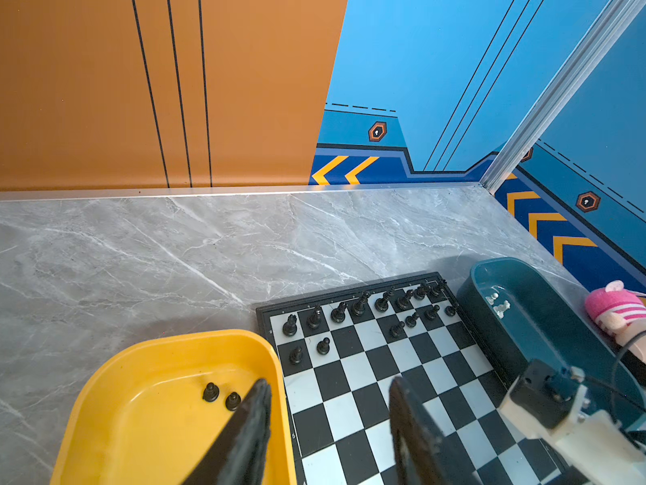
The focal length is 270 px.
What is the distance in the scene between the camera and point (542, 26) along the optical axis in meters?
0.530

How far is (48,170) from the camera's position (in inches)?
16.89

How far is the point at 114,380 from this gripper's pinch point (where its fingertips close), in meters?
0.255

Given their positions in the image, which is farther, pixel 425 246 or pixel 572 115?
pixel 572 115

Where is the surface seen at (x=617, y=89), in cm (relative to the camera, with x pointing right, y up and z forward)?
(64.0, 31.0, 56.7)

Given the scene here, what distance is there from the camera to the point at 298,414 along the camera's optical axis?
0.290 metres

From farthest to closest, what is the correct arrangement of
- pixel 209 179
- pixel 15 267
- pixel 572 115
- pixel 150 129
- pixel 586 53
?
pixel 572 115 → pixel 586 53 → pixel 209 179 → pixel 150 129 → pixel 15 267

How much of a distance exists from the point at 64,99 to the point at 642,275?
3.549 ft

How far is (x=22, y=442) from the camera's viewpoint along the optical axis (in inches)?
9.77

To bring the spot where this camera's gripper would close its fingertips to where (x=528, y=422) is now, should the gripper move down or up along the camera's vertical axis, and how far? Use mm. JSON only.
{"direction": "down", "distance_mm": 79}

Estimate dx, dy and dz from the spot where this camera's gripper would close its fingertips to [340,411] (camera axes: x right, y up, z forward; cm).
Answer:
(1.7, -12.3, 20.5)

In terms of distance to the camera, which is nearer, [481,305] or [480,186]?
[481,305]

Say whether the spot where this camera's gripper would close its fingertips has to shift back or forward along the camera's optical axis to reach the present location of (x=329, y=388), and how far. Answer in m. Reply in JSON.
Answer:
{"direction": "forward", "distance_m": 0.218}

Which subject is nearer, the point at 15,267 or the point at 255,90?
the point at 15,267

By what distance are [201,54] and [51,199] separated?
299mm

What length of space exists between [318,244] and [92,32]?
1.291 ft

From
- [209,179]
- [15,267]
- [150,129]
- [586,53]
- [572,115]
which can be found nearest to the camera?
[15,267]

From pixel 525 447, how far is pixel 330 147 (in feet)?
1.750

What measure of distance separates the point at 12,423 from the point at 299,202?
1.422 feet

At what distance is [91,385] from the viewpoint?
229 mm

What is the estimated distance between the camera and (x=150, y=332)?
1.078 ft

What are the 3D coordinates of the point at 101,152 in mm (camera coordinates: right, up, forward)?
(-347, 133, 435)

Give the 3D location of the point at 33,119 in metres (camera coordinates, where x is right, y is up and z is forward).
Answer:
(-0.393, 0.156, 0.378)

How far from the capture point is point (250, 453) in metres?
0.073

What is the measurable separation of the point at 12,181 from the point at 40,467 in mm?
397

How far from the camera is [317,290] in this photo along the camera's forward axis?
0.419 m

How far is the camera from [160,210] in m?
0.447
